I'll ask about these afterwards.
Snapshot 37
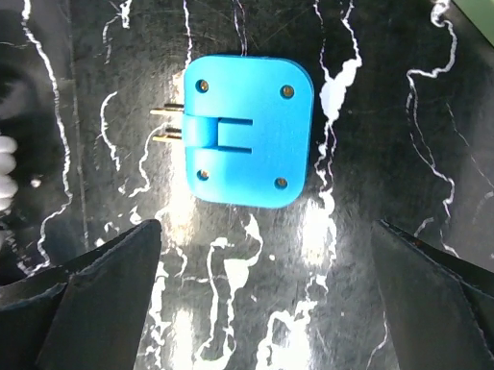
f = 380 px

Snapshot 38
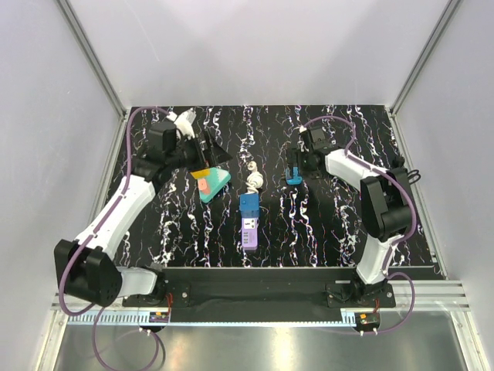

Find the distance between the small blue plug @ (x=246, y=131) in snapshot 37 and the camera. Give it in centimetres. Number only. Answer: 16.1
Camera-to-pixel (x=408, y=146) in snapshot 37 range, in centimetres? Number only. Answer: 16.5
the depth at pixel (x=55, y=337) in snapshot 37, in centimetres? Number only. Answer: 7.9
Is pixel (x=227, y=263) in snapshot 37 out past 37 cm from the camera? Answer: nope
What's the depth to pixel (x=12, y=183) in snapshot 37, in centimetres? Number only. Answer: 18.8
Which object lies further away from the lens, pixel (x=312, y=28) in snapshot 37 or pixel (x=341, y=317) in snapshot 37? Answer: pixel (x=341, y=317) in snapshot 37
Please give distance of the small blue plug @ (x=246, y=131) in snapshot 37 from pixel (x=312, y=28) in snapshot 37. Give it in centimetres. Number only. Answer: 5.1
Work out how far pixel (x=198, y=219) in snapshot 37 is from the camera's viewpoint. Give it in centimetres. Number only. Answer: 20.1
